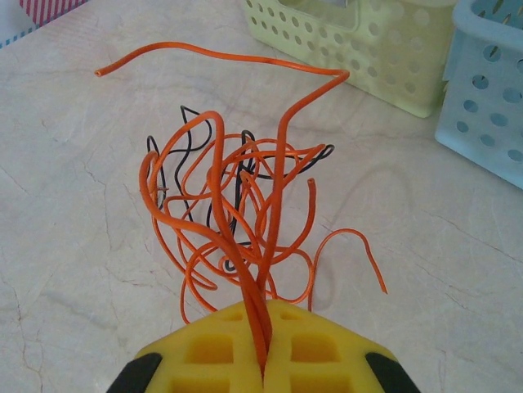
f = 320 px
In normalised coordinates running from -1 at the right edge to +1 at the left edge, is the light-green perforated plastic basket near (391, 42)'s horizontal coordinate positive or negative?
negative
In a selfie-style mirrored version of this photo, is the light-green perforated plastic basket near (391, 42) on the left side?
yes
